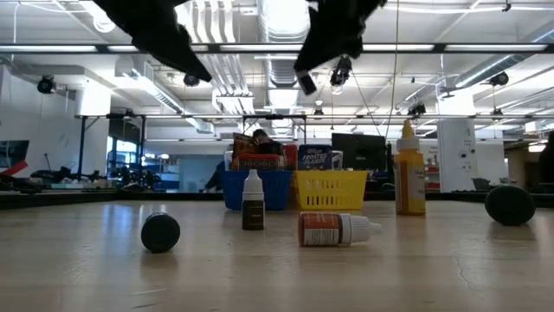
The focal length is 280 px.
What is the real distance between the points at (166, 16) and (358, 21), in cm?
23.3
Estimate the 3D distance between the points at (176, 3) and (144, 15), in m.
0.095
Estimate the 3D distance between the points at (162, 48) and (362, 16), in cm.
24.8
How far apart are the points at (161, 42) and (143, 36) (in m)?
0.022
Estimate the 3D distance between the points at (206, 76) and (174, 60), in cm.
6.6
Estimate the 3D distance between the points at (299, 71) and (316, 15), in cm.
7.9
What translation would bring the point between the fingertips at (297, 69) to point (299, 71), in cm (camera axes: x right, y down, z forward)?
0.4, 0.1, 0.4
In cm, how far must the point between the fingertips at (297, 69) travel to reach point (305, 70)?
1.1
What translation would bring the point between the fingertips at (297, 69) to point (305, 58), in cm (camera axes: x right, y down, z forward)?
0.9, -1.0, -1.8
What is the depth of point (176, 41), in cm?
33.1
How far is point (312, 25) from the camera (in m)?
0.368
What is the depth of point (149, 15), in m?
0.305
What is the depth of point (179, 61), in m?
0.336
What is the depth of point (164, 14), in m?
0.310
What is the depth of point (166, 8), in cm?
30.5
